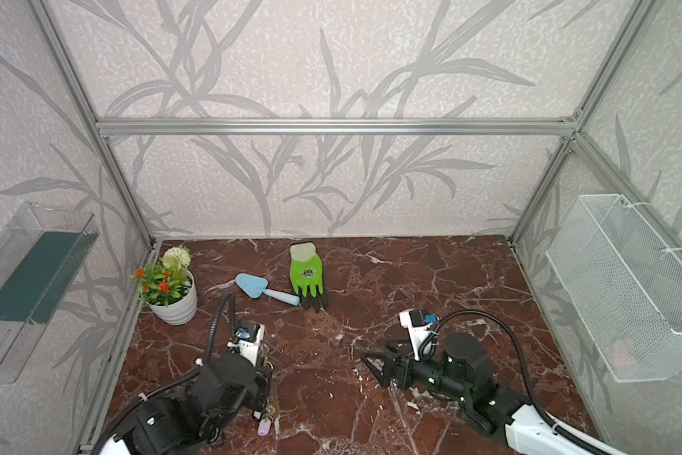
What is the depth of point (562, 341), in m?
1.051
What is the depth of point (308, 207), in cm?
118.7
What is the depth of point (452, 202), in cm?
117.9
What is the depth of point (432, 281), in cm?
112.8
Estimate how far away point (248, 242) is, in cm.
123.0
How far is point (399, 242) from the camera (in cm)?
122.8
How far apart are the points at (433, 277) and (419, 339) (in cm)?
46.2
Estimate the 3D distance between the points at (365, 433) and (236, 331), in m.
0.443
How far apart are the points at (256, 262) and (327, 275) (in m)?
0.223
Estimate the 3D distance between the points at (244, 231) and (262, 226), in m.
0.060
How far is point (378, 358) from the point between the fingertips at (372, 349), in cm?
9.1
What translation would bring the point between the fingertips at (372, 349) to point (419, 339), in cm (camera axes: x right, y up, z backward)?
7.7, 3.2, 7.1
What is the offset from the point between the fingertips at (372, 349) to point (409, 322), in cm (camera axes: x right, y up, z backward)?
5.9, 6.4, 7.2
